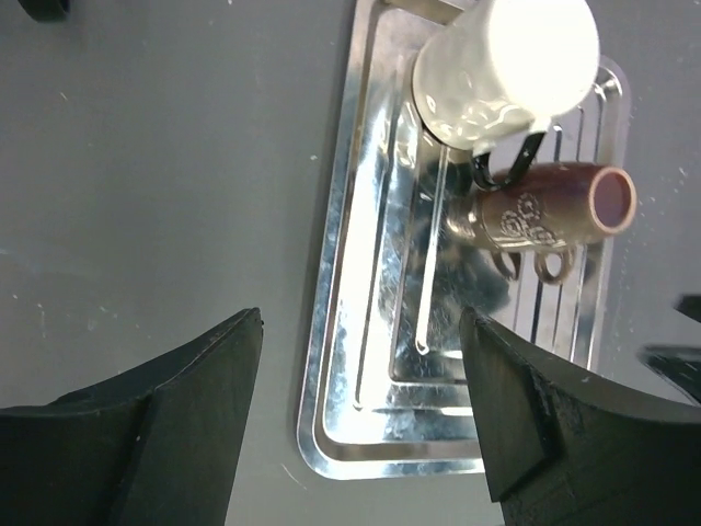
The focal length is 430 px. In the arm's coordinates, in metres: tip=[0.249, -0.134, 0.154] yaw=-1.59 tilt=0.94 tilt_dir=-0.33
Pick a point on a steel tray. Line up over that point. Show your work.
Steel tray: at (386, 411)
Going straight down, the gripper lands at: (281, 295)
Error right in the image ≈ 0.076 m
Error up in the image ≈ -0.087 m
Image right, in the arm's axes = (cos(yaw), sin(yaw)) = (cos(-1.59), sin(-1.59)) = (-0.019, -1.000)
Image up, in the arm's axes = (-sin(yaw), cos(yaw)) = (1.000, -0.019)
Move = error right × image right + error up × image up = 0.076 × (-0.019, -1.000) + (-0.087) × (1.000, -0.019) = (-0.088, -0.074) m
New position = tip + move = (0.249, -0.134) + (-0.088, -0.074) = (0.161, -0.208) m
Length of the move = √((-0.088)² + (-0.074)²) = 0.115 m
Already lined up (within 0.02 m)? 0.115 ≥ 0.02, so no
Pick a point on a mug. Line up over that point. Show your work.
Mug: at (567, 205)
Going straight down, the gripper lands at: (281, 295)
Error right in the image ≈ 0.165 m
Error up in the image ≈ 0.055 m
Image right, in the arm's axes = (cos(yaw), sin(yaw)) = (cos(-1.59), sin(-1.59)) = (-0.019, -1.000)
Image up, in the arm's axes = (-sin(yaw), cos(yaw)) = (1.000, -0.019)
Move = error right × image right + error up × image up = 0.165 × (-0.019, -1.000) + 0.055 × (1.000, -0.019) = (0.052, -0.166) m
New position = tip + move = (0.249, -0.134) + (0.052, -0.166) = (0.301, -0.300) m
Length of the move = √(0.052² + (-0.166)²) = 0.174 m
Already lined up (within 0.02 m)? 0.174 ≥ 0.02, so no
